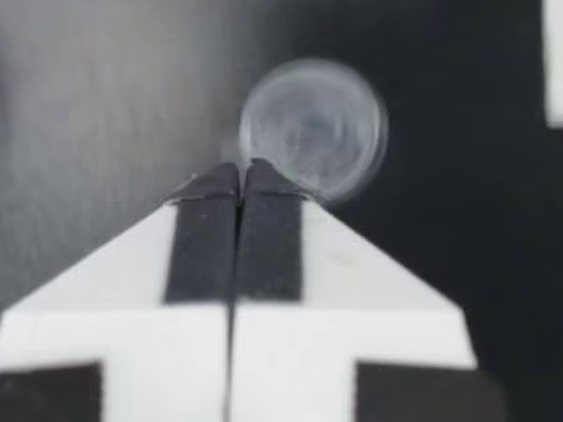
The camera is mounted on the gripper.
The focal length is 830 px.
Q: what depth is point column 395, row 94 at
Report lengths in centimeters. Format: JSON
A: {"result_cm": 28.6}
Q: Could you estimate how far point column 220, row 64 is from the camera (centimeters)? Format: JSON
A: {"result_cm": 29.9}
Q: What is the depth value of point column 355, row 43 (centimeters)? Format: JSON
A: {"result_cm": 29.1}
